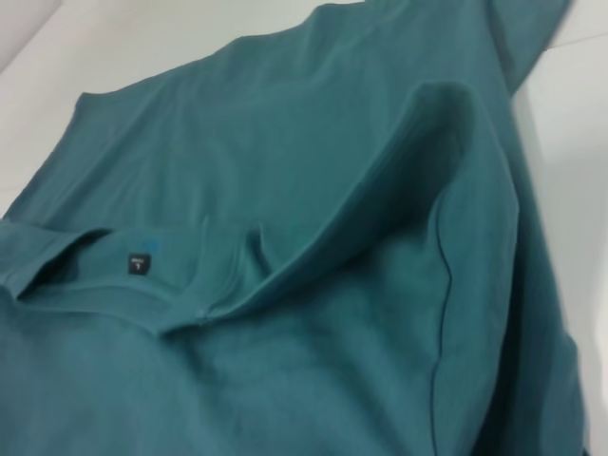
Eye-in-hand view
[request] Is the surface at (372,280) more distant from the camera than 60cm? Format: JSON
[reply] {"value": false}
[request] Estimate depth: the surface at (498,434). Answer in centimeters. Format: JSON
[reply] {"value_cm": 22.3}
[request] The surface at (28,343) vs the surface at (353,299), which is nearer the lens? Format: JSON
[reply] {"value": "surface at (353,299)"}
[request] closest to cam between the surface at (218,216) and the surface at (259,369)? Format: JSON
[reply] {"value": "surface at (259,369)"}
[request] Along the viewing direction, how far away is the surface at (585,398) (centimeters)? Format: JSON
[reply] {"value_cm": 20.9}
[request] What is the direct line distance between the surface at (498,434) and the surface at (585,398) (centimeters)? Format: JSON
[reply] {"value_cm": 3.5}
